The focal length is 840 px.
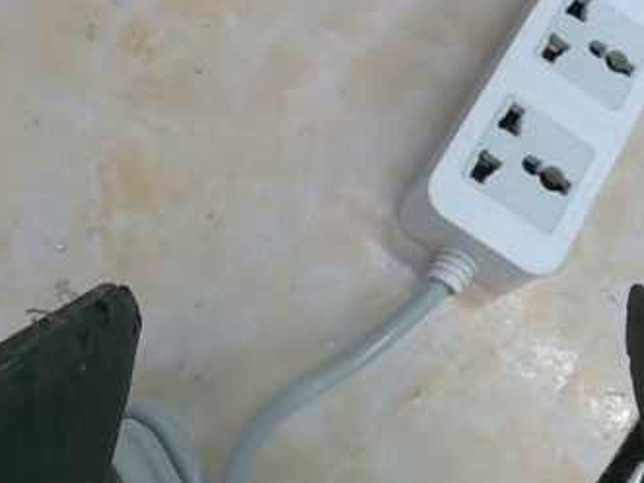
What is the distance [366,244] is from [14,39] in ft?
0.43

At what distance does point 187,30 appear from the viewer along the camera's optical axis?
11.07 inches

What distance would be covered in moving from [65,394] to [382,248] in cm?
16.7

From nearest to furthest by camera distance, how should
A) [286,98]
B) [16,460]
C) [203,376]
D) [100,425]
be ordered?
1. [16,460]
2. [100,425]
3. [203,376]
4. [286,98]

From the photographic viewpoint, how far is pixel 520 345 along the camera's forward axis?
0.28 m

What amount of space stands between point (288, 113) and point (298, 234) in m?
0.04

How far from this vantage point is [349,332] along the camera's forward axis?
0.27 metres

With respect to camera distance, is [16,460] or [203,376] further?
[203,376]

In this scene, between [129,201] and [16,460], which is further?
[129,201]

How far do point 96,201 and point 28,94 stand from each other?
41 millimetres

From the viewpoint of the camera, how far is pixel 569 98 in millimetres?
263

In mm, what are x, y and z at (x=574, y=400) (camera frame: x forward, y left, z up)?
(274, -84, -52)

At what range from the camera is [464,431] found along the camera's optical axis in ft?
0.88

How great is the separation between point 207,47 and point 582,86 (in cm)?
12.4

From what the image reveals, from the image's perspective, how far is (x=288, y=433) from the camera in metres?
0.26

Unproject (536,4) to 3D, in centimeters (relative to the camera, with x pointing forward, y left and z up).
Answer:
(26.9, -7.0, 7.8)

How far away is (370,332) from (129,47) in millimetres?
121

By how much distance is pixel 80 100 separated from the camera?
0.27 m

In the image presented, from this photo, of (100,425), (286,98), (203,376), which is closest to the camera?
(100,425)

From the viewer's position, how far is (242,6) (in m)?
0.29

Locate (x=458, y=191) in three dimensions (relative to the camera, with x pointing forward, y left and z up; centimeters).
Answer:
(25.0, -4.1, 1.5)

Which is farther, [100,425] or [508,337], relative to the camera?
[508,337]

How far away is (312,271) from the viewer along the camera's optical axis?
10.64 inches
